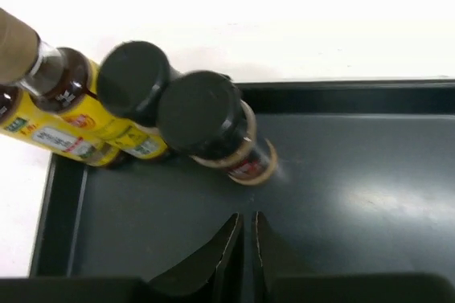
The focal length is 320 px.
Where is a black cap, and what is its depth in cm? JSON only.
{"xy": [134, 73], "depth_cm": 15.4}
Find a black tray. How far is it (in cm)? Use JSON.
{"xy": [394, 179], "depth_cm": 21.8}
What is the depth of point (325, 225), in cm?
22.4
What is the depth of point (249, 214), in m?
0.24
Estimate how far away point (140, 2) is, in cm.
29.4
